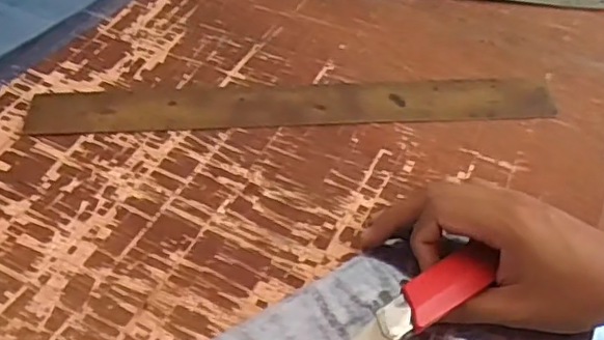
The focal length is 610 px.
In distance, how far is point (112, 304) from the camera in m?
0.399

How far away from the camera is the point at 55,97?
0.531m

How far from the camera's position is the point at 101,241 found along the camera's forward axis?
0.433 metres

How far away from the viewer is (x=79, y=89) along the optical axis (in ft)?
1.766

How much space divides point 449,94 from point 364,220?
0.156 meters

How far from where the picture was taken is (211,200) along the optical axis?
456mm

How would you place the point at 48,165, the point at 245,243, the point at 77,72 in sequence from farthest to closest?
the point at 77,72 → the point at 48,165 → the point at 245,243

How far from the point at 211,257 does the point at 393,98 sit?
214 mm

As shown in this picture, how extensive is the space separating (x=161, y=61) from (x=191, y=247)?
21.4cm

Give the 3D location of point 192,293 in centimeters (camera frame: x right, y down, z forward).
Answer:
(-7.3, 8.2, 40.4)

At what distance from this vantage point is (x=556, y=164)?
1.576ft

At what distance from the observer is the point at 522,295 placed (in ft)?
1.192

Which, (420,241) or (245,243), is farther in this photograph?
(245,243)

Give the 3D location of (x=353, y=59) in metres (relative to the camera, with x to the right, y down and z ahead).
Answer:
(0.048, -0.103, 0.566)

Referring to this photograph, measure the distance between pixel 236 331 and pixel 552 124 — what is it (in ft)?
1.036

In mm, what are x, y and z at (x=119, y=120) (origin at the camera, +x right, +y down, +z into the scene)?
(-152, -41, 508)

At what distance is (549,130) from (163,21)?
37.7 cm

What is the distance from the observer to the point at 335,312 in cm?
39.2

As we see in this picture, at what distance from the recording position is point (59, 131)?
1.652ft

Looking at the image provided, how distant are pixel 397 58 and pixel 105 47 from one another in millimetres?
277

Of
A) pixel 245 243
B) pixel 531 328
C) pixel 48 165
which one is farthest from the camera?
pixel 48 165

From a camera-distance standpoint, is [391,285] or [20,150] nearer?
[391,285]

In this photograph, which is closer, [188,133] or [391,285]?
[391,285]
